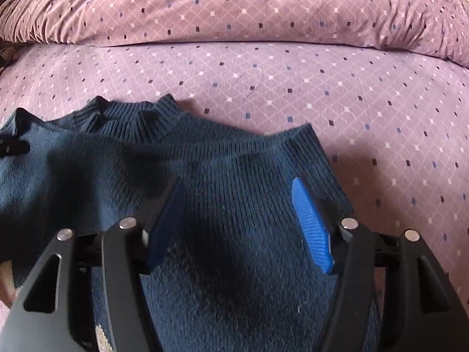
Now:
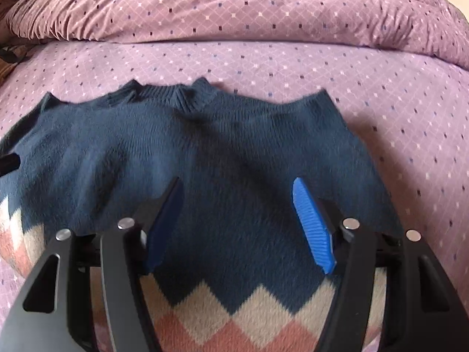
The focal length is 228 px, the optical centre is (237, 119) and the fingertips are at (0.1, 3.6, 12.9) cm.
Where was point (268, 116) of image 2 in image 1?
[233, 158]
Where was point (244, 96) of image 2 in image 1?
[212, 122]
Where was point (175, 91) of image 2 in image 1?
[136, 113]
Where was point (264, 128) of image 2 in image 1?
[227, 174]
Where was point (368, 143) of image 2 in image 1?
[364, 182]
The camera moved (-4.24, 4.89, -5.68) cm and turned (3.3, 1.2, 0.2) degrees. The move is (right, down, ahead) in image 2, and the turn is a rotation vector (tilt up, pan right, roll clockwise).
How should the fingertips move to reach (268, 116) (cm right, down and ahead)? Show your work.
In image 1: (233, 158)
Lens distortion: small
With the camera's turn undone = (233, 158) rotated by (-3.3, -1.2, -0.2) degrees = (228, 172)
Shift in y = 172 − 116 = 56 px
Pixels from centre = 172 − 119 = 53 px
Depth = (focal length × move down − pixels from centre × move ahead) ÷ shift = (228 × 4.89 − 53 × (-5.68)) ÷ 56 = (1114.92 − (-301.04)) ÷ 56 = 1415.96 ÷ 56 = 25.3 cm
Right of the camera = (x − centre x) × depth ÷ focal length = (268 − 237) × 25.3 ÷ 228 = 3.4 cm
Down from the camera = (y − centre y) × depth ÷ focal length = (116 − 119) × 25.3 ÷ 228 = -0.3 cm
Offset = (right, down, depth) − fingertips = (3.4, -0.3, 25.3) − (0.1, 3.6, 12.9) = (3.3, -3.9, 12.4) cm
Between the fingers? no
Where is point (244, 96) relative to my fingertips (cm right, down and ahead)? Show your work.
In image 1: (212, 122)
Lens distortion: small
With the camera's turn undone = (212, 122) rotated by (-3.3, -1.2, -0.2) degrees = (207, 135)
Shift in y = 135 − 96 = 39 px
Pixels from centre = 135 − 119 = 16 px
Depth = (focal length × move down − pixels from centre × move ahead) ÷ shift = (228 × 4.89 − 16 × (-5.68)) ÷ 39 = (1114.92 − (-90.88)) ÷ 39 = 1205.8 ÷ 39 = 30.9 cm
Right of the camera = (x − centre x) × depth ÷ focal length = (244 − 237) × 30.9 ÷ 228 = 0.9 cm
Down from the camera = (y − centre y) × depth ÷ focal length = (96 − 119) × 30.9 ÷ 228 = -3.1 cm
Offset = (right, down, depth) − fingertips = (0.9, -3.1, 30.9) − (0.1, 3.6, 12.9) = (0.8, -6.7, 18.0) cm
Between the fingers? no
